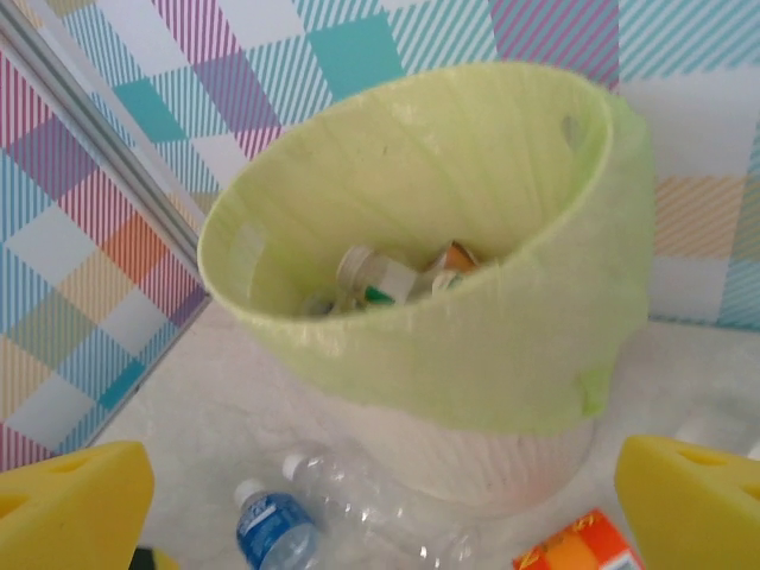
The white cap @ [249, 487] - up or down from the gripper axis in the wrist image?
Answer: Down.
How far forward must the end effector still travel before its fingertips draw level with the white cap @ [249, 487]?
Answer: Around 26.0 centimetres.
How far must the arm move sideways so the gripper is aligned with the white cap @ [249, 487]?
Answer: Left 12.8 centimetres.
